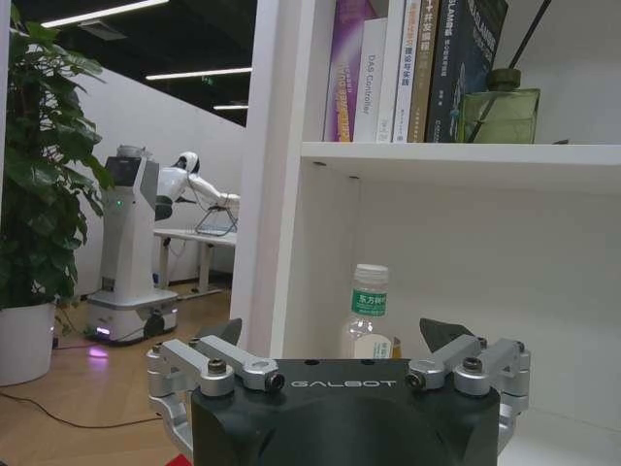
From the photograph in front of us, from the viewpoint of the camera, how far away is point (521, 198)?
1.863 feet

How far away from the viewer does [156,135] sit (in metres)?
4.08

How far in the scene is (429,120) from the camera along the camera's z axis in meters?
0.45

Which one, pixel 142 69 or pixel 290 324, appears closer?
pixel 290 324

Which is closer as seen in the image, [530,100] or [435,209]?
[530,100]

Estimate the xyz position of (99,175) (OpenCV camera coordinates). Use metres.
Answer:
(-1.209, -0.360, 2.203)

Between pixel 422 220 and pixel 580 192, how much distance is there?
8.76 inches

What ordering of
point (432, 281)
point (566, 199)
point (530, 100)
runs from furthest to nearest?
point (432, 281), point (566, 199), point (530, 100)

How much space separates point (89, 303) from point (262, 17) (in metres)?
2.36

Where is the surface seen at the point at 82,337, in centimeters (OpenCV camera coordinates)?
(-155.5, 68.8, 262.3)

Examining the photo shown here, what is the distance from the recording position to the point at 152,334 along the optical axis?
2699 millimetres

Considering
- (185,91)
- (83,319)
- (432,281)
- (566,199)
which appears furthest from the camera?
(185,91)

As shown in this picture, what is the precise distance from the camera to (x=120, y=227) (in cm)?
251.0

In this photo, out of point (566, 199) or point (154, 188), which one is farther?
point (154, 188)

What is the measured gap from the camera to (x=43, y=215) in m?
1.83

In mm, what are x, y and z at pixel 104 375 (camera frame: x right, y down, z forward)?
(-1134, 765, 2111)

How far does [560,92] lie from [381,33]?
283 mm

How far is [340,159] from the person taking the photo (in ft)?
1.50

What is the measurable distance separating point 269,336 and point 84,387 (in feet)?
5.58

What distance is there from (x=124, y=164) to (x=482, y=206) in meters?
2.49

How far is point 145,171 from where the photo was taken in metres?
2.54

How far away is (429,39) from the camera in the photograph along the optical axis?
44.4 cm

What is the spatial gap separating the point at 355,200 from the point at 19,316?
2.00 meters
